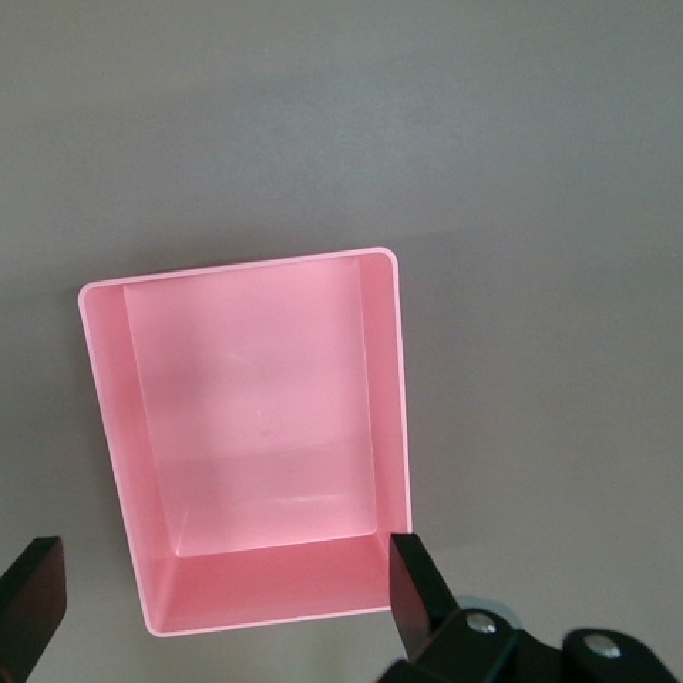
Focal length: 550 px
Query: Compute the distance along the gripper's forward axis from the finger tips to the pink bin seen at 261,429.
Options: 71.0 centimetres | 37.7 centimetres
Result: 37.7 centimetres
Query: teleop check: sideways distance from claw to the pink bin seen at 261,429? In centimetres, please.
Result: Right by 1.2 centimetres
